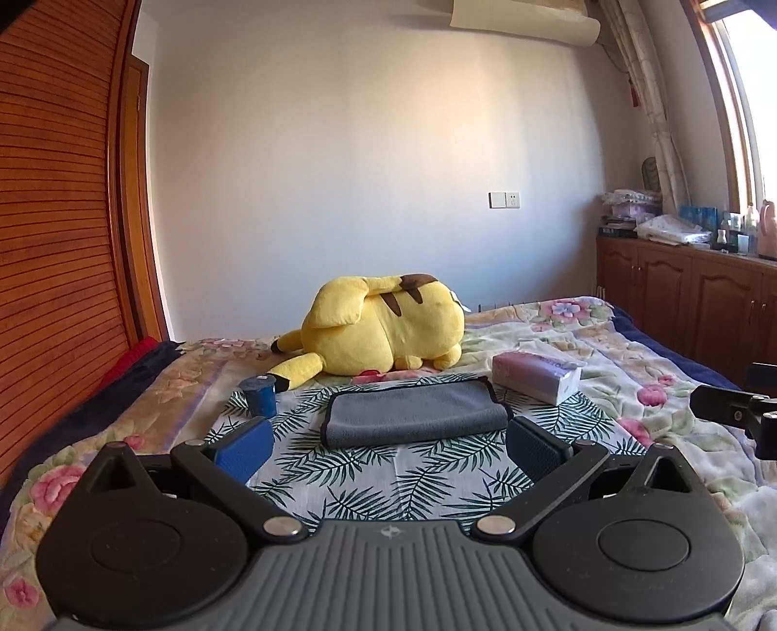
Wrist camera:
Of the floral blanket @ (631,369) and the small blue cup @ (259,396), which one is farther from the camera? The floral blanket
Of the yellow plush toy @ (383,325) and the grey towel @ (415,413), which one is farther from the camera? The yellow plush toy
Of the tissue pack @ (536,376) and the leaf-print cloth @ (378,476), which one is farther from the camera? The tissue pack
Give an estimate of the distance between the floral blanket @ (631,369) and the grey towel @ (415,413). 53.7 cm
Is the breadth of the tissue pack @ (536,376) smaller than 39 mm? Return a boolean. False
